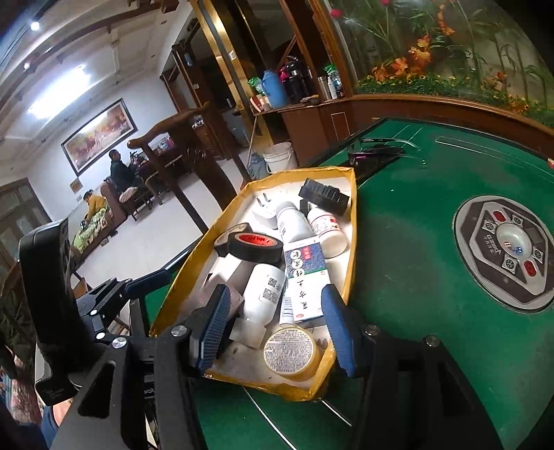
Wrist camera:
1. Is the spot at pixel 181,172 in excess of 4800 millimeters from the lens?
nope
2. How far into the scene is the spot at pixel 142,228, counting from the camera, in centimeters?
roughly 269.5 centimeters
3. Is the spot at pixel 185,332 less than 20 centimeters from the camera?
yep
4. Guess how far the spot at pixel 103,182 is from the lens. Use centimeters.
roughly 298.7 centimeters
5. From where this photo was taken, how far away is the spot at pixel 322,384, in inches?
roughly 4.1 inches
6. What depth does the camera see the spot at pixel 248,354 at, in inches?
roughly 6.9 inches
